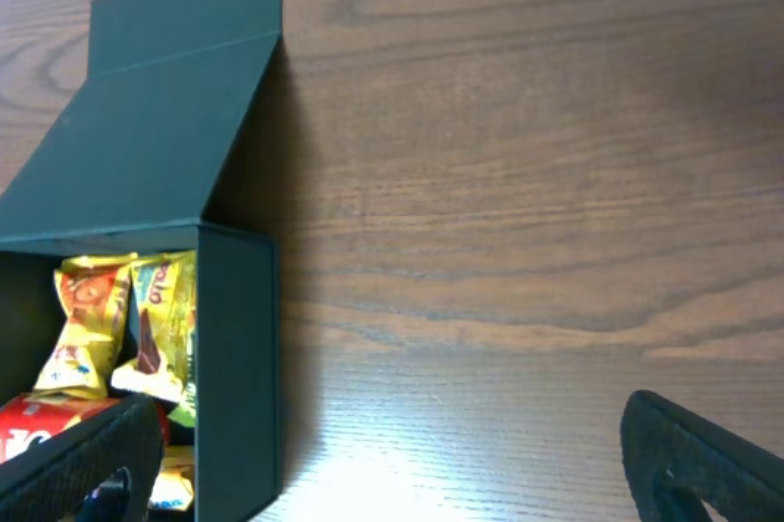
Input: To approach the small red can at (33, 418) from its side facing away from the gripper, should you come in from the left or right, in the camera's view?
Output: left
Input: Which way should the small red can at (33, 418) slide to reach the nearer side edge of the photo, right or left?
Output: left
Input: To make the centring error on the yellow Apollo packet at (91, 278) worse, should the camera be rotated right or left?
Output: right
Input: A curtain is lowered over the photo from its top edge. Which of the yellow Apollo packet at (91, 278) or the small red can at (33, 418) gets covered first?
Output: the yellow Apollo packet
